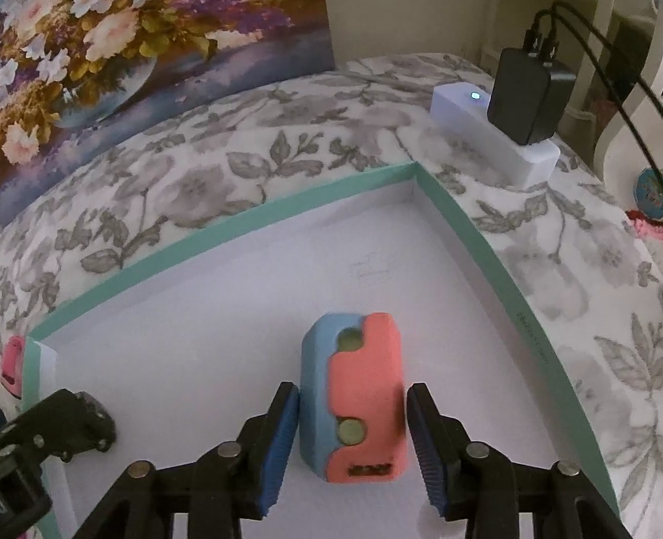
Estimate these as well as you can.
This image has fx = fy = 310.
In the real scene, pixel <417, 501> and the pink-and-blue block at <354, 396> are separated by six centimetres, point to point.
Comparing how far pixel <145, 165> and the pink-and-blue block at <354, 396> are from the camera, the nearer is the pink-and-blue block at <354, 396>.
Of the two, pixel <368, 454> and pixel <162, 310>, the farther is pixel <162, 310>.
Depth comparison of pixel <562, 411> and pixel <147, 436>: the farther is pixel <147, 436>.
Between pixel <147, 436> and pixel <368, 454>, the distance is twelve centimetres.
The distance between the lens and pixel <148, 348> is sixteen centimetres.
